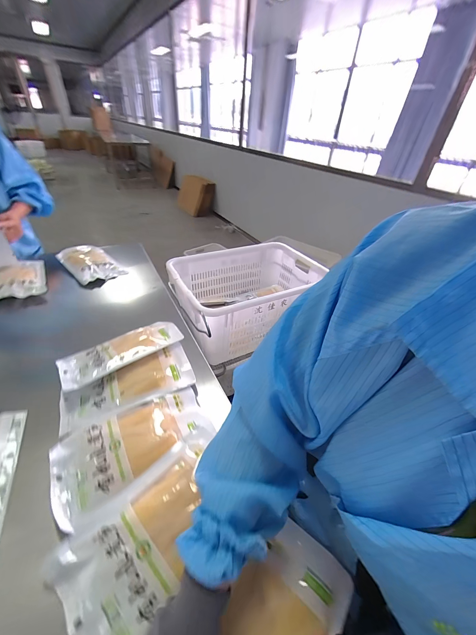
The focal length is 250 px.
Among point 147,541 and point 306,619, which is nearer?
point 306,619

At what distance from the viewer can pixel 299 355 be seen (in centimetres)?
26.6

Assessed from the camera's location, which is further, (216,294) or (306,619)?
(216,294)

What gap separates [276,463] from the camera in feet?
1.002

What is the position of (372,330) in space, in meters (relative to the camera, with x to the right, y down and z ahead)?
(0.101, 0.010, 0.189)

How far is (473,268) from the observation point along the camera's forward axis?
15.0cm

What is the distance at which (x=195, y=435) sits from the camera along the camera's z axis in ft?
1.453

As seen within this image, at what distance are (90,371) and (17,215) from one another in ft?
2.534

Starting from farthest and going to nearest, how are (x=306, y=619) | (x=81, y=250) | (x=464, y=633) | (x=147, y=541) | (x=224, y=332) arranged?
(x=81, y=250)
(x=224, y=332)
(x=147, y=541)
(x=306, y=619)
(x=464, y=633)

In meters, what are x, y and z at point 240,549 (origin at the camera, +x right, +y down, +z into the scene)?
(0.003, 0.227, 0.250)

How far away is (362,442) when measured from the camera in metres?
0.216

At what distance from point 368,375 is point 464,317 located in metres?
0.073

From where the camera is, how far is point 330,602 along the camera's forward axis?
0.296 m

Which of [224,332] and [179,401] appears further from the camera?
[224,332]

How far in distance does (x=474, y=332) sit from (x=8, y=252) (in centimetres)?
118.2

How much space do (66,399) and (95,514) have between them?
0.234m

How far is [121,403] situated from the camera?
19.40 inches

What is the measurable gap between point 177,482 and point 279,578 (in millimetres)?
172

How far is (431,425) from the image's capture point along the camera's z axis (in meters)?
0.172

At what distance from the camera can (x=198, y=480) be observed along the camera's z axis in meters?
0.298

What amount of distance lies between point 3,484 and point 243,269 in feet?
3.588

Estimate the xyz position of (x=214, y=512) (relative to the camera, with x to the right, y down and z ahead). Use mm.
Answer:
(-24, 202, 265)

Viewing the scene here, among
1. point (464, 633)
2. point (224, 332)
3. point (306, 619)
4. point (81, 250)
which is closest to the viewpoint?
point (464, 633)
